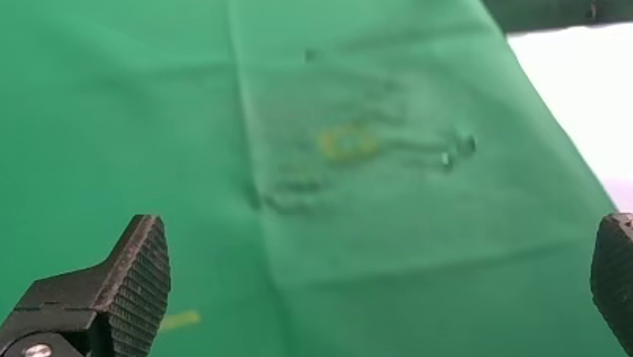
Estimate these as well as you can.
Point 160,63 vs point 232,270: is the first one nearer the camera? True or false?
Answer:
False
What distance separates point 206,205 from the camera, in centimetres?
Answer:
53 cm
Distance of point 578,168 from the lens, in centimetres?
Answer:
55 cm
From where this photo was taken, how far away is point 605,349, in centimetres?
Answer:
43 cm
Quick one: depth of point 232,277, in centimetres?
Answer:
48 cm
